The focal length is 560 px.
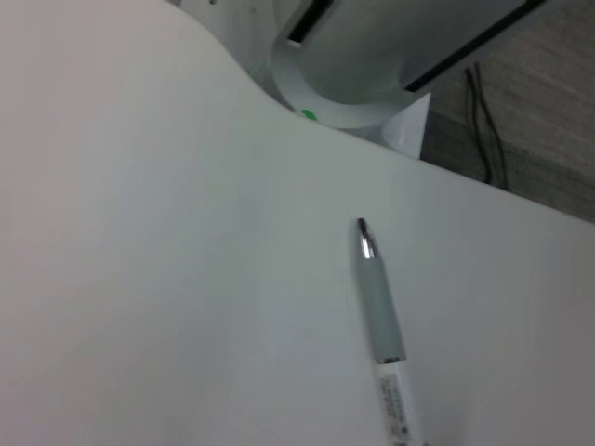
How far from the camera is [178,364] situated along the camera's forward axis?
193 millimetres

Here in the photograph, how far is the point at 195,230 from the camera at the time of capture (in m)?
0.20

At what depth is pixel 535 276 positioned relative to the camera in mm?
256

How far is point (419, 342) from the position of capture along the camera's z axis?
22.8 centimetres

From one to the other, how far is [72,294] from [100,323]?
1.3 cm

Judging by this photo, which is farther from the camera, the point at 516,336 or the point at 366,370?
the point at 516,336

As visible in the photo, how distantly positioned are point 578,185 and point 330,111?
777 millimetres

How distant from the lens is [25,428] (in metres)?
0.17

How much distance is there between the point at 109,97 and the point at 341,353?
126 millimetres

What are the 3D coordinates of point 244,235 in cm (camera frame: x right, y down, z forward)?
(-2.2, 0.4, 20.9)

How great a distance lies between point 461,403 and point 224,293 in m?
0.11

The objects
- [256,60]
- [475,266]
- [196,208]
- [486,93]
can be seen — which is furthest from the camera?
[486,93]

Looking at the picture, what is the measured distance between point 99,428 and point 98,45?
0.13 meters

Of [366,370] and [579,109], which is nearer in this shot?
[366,370]

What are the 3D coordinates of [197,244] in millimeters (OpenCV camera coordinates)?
(-38, 7, 202)

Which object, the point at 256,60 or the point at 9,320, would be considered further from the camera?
the point at 256,60

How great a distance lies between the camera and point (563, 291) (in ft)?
0.86

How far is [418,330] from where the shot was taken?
0.23 metres

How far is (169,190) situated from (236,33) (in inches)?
21.54

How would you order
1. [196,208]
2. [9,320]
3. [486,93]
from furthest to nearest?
1. [486,93]
2. [196,208]
3. [9,320]

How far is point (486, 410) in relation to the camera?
0.769ft

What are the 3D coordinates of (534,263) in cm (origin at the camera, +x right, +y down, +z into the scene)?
(10.4, 1.8, 25.7)

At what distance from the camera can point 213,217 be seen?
8.10 inches
